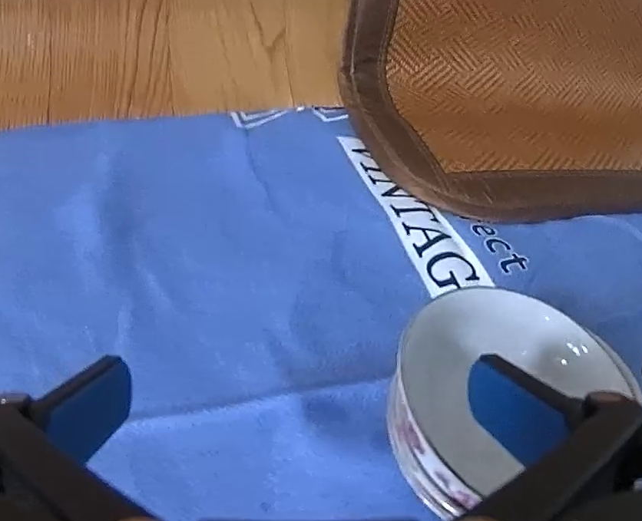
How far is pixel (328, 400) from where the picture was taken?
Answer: 22.0cm
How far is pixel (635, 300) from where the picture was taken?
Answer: 27.7cm
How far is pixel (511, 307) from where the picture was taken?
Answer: 19.6cm
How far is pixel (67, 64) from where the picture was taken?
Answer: 35.8cm
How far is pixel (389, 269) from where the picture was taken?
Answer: 28.0cm
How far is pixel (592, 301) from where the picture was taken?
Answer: 27.4cm
